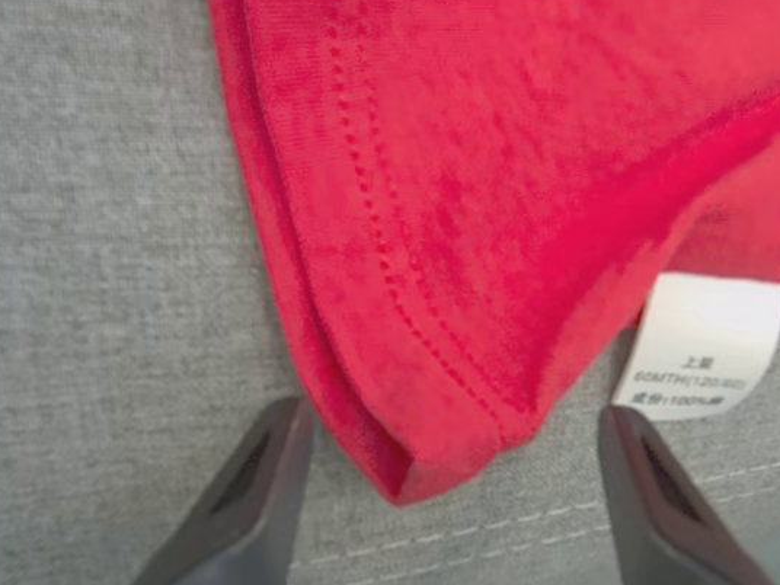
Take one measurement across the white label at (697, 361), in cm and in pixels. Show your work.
True size ≈ 2.8 cm
Edge pixels: (676, 421), (728, 278)
Size in the image = √((728 − 676)² + (421 − 278)²) = 152 px
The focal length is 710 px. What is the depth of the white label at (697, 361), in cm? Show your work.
Depth = focal length × true size / size in the image = 710 × 2.8 / 152 = 13.1 cm
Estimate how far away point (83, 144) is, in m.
0.091
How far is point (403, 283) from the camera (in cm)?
10.6
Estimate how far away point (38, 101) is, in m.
0.089
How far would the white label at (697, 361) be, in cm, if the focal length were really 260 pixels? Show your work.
Depth = focal length × true size / size in the image = 260 × 2.8 / 152 = 4.8 cm
